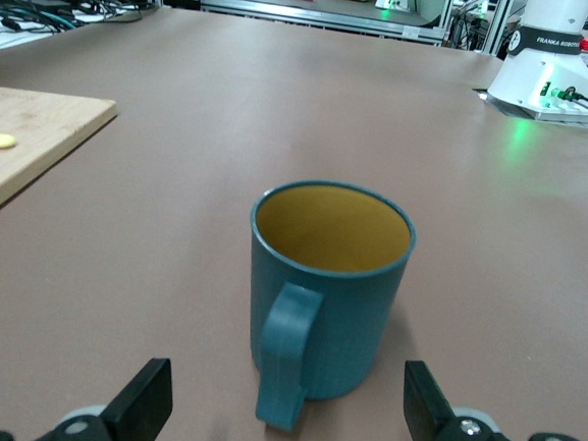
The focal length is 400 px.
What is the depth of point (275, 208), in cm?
21.5
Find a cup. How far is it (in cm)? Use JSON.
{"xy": [332, 243], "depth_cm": 24.4}
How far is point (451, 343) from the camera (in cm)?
26.0
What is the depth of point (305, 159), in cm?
47.0
